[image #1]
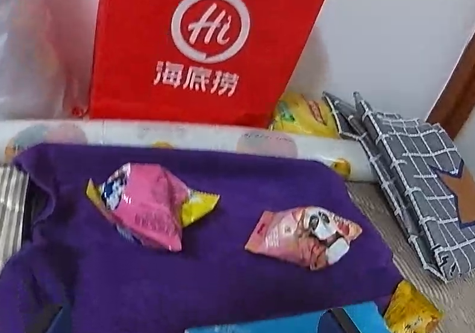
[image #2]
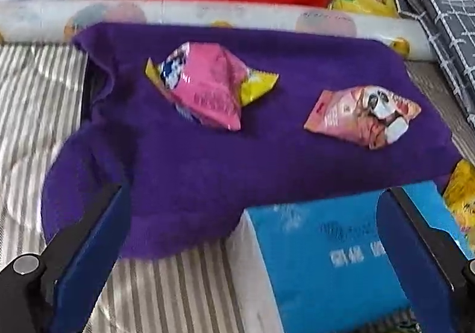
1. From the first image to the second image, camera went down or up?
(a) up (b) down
b
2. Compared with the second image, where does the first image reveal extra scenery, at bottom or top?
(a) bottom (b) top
b
